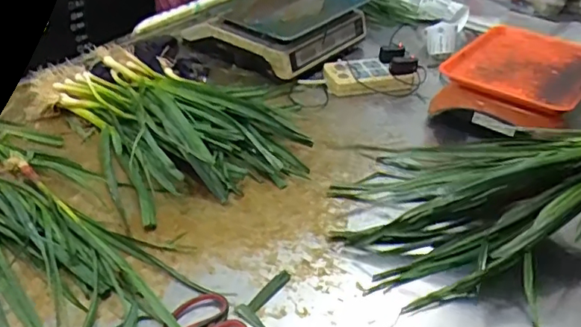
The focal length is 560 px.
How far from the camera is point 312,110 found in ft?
3.632

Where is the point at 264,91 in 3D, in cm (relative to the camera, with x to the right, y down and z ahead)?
(-5.1, -14.1, 109.1)

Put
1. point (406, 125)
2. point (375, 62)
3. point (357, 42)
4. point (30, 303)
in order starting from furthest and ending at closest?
point (357, 42), point (375, 62), point (406, 125), point (30, 303)

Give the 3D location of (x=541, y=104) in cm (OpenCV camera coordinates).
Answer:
(41.6, -9.7, 92.0)

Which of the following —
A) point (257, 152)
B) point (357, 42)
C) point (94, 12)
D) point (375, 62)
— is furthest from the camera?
point (94, 12)

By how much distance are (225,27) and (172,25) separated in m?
0.239

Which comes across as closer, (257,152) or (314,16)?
(257,152)

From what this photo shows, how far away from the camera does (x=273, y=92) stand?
111.6 cm

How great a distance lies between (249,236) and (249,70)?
1.696 ft

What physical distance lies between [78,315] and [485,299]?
51.6cm

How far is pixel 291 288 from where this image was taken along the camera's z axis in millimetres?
733

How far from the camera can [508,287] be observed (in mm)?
726

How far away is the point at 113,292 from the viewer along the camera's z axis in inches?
27.93

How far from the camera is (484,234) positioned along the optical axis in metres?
0.771

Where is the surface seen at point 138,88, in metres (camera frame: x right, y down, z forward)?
(-0.285, -0.141, 1.043)

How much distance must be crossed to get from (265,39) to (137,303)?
0.632m

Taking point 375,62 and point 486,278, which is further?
point 375,62

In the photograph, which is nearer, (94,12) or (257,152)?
(257,152)

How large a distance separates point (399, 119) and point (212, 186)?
1.331 feet

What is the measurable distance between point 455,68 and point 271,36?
374 mm

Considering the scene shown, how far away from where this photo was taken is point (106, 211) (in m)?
0.833

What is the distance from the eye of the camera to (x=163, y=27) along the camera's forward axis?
1384mm

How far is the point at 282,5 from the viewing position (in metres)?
1.227
